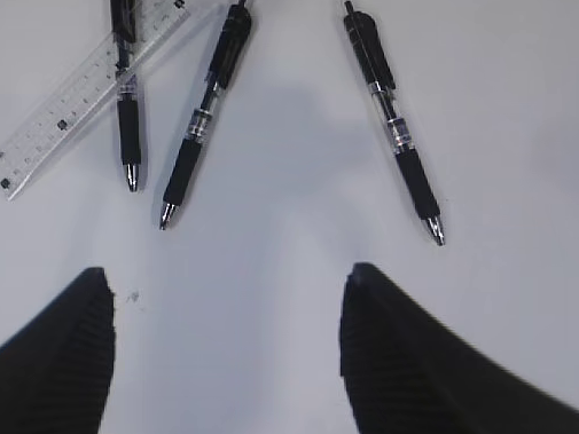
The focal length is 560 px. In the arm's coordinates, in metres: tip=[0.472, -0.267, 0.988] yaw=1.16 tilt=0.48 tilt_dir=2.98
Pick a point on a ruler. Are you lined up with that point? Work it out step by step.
Ruler: pixel (86, 91)
Going straight down, the gripper lands at: (259, 221)
Gap right in the picture ≈ -0.102 m
Gap up in the picture ≈ 0.078 m
Picture right, in the arm's axes = (cos(yaw), sin(yaw)) = (cos(1.16), sin(1.16)) = (0.399, 0.917)
Picture up, in the arm's axes = (-sin(yaw), cos(yaw)) = (-0.917, 0.399)
Move = gap right × picture right + gap up × picture up = -0.102 × (0.399, 0.917) + 0.078 × (-0.917, 0.399) = (-0.112, -0.062) m
New position = tip + move = (0.472, -0.267) + (-0.112, -0.062) = (0.360, -0.329) m
Length of the move = √((-0.112)² + (-0.062)²) = 0.128 m
Lined up (within 0.02 m)? 0.128 ≥ 0.02, so no
